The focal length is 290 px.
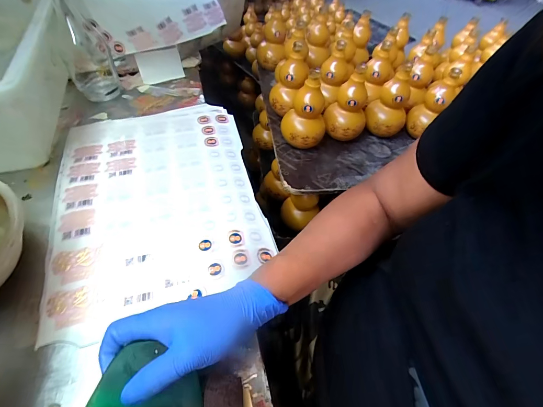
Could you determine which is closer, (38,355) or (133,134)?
(38,355)

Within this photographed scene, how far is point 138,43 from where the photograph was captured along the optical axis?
58.8 centimetres

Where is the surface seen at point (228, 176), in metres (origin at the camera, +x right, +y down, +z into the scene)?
(-0.069, -0.044, 0.471)

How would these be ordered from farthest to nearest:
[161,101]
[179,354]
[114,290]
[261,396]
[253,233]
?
[161,101], [253,233], [114,290], [261,396], [179,354]

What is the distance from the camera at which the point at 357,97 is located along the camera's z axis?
0.649m

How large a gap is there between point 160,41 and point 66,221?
0.415 meters

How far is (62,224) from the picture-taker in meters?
0.390

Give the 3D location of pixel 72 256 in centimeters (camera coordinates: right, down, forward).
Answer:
(-25.3, 6.7, 37.1)

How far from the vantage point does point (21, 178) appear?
17.32 inches

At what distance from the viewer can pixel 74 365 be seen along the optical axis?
11.83 inches

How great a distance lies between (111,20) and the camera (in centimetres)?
56.2

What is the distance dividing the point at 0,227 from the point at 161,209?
0.649 ft

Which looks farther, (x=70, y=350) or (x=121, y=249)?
(x=121, y=249)

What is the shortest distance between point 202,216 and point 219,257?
0.072 meters

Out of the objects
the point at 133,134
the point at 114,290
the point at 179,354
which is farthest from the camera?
the point at 133,134

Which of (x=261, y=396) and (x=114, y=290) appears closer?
(x=261, y=396)

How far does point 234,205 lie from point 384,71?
587 millimetres

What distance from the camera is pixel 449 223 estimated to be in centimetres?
22.1

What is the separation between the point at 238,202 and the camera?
43.8cm

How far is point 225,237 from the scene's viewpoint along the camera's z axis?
39.5cm

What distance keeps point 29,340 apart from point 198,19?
605mm

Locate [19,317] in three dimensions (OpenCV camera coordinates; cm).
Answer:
(-27.6, 12.5, 31.9)

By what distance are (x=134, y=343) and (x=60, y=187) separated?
0.991 ft
